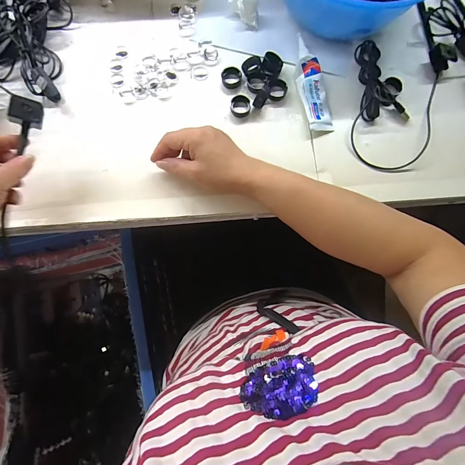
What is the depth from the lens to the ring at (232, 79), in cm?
39.0
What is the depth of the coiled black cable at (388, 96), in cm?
37.1
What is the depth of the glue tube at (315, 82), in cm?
37.9
